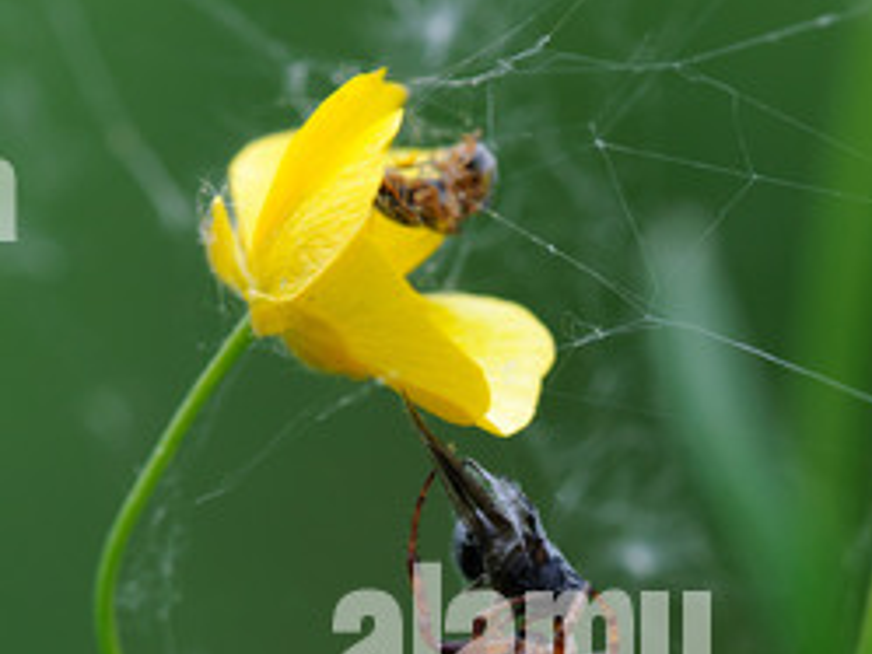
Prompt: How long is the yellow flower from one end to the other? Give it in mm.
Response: 18 mm.

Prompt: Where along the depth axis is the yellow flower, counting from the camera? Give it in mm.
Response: 130 mm.

